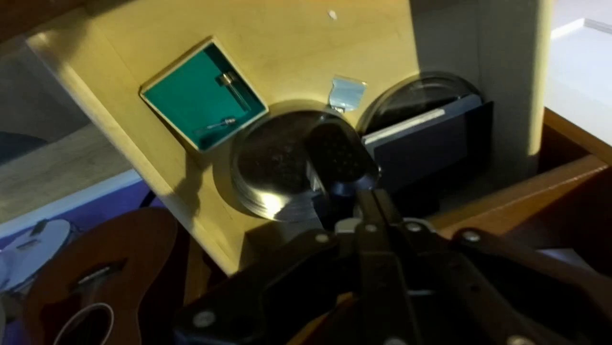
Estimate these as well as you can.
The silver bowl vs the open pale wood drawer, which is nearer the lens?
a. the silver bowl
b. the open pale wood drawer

b. the open pale wood drawer

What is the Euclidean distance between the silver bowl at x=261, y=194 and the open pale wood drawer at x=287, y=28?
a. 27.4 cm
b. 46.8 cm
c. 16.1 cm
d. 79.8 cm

c. 16.1 cm

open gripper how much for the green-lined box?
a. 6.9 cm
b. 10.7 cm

a. 6.9 cm

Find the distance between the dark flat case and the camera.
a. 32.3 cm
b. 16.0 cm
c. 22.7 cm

a. 32.3 cm

